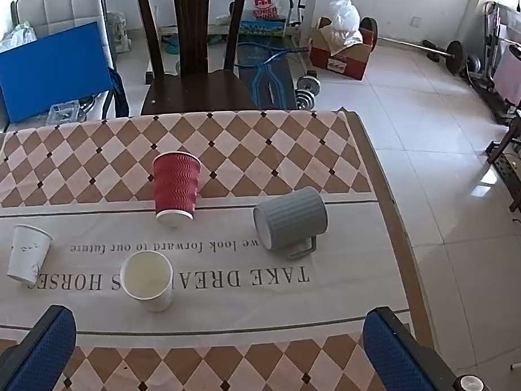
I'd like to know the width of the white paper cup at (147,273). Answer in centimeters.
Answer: 7.4 centimeters.
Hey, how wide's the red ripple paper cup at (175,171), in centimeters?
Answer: 7.5 centimeters.
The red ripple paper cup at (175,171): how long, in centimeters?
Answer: 12.9 centimeters.
